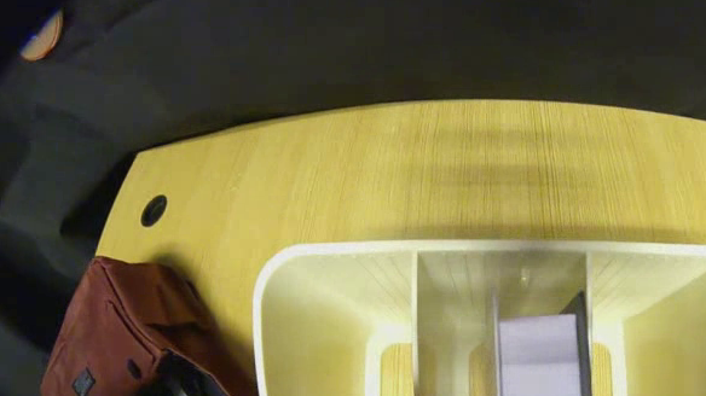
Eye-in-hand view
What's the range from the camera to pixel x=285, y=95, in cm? 47.9 cm
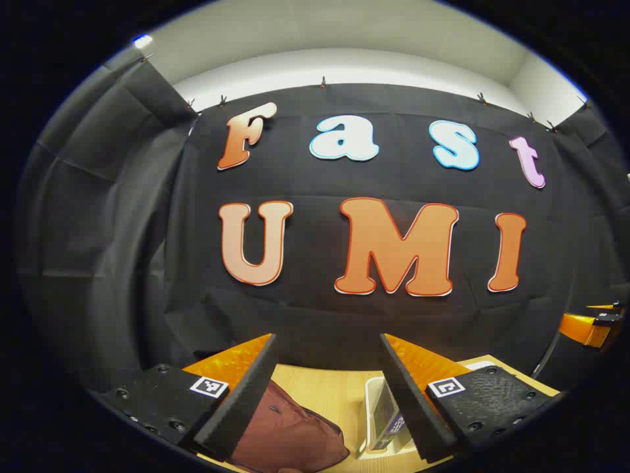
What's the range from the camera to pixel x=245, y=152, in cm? 81.1 cm
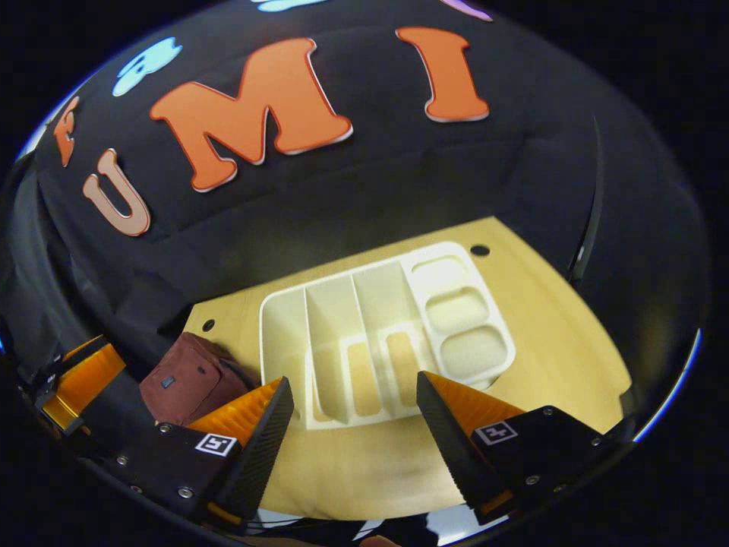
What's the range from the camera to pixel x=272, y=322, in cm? 39.0 cm
